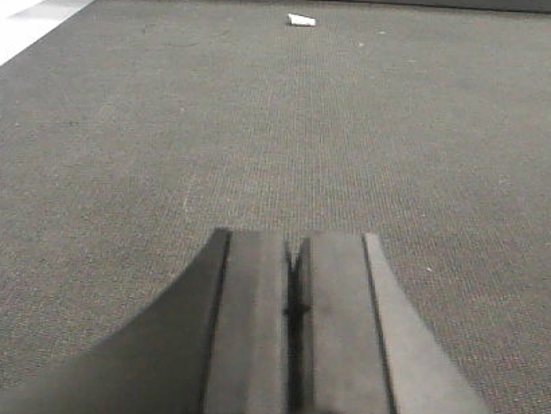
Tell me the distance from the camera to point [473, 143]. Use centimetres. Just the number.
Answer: 52.3
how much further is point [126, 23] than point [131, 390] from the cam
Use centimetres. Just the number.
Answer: 73.6
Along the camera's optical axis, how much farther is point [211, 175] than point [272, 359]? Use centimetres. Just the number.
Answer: 37.0
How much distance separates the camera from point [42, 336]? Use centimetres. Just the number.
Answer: 30.7
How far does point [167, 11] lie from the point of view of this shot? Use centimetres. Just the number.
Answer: 86.0
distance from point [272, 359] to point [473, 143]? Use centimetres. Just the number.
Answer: 47.3
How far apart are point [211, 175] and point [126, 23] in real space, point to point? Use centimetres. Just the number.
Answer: 43.6
